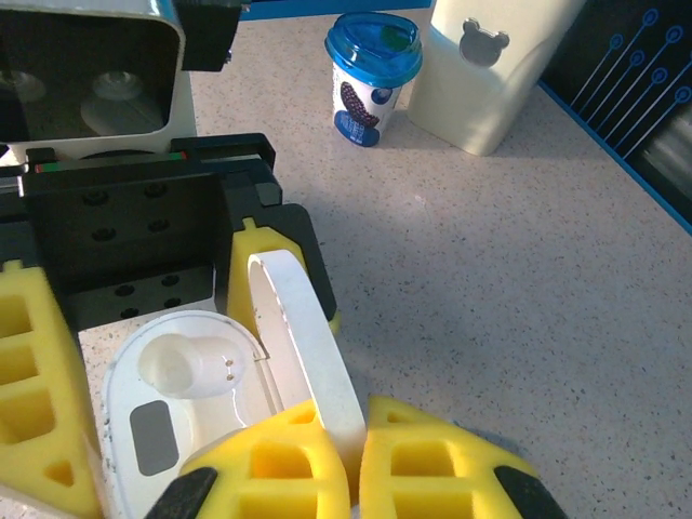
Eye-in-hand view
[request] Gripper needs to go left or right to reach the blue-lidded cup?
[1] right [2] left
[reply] [1]
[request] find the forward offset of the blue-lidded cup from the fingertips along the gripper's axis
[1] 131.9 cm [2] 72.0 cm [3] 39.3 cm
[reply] [3]
